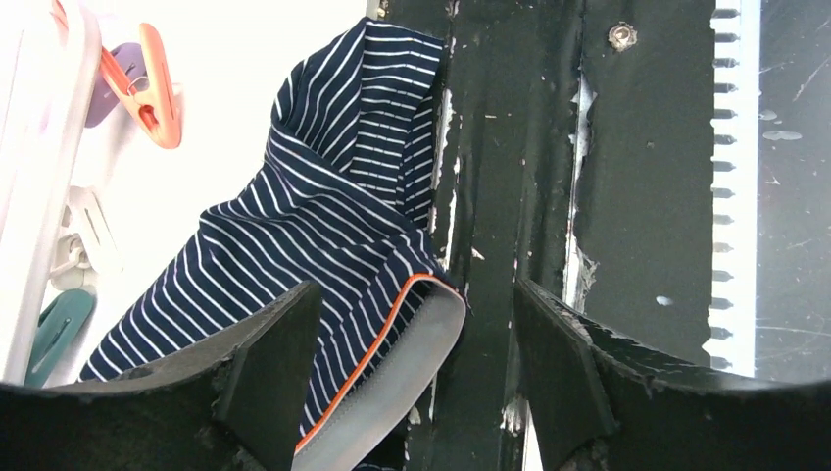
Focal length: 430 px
distance from fingertips to the striped cloth located at column 324, row 221:
57 mm
forward fingertip travel left to the orange clip:
105 mm
side shift to align with the orange clip:
left: 134 mm
